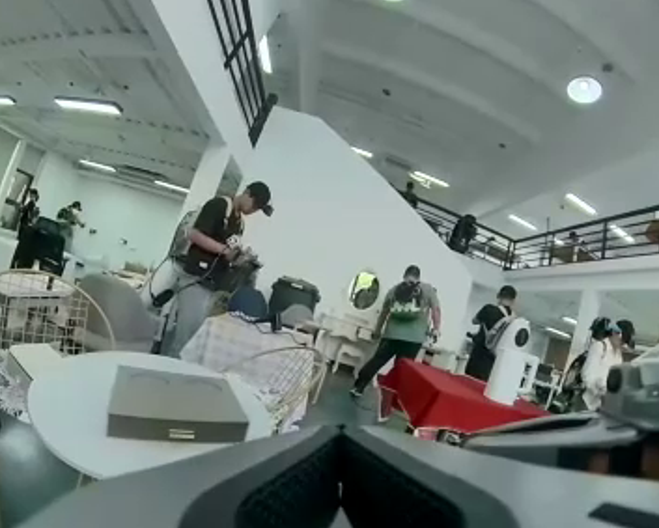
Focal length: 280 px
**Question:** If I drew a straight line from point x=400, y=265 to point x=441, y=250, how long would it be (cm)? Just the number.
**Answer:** 73.1

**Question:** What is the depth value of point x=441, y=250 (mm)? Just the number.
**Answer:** 4209

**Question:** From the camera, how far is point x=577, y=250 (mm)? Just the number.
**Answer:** 4305

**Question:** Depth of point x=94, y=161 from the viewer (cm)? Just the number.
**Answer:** 504.4

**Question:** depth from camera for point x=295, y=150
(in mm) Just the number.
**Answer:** 4226

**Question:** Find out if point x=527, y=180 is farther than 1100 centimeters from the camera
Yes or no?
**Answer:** no

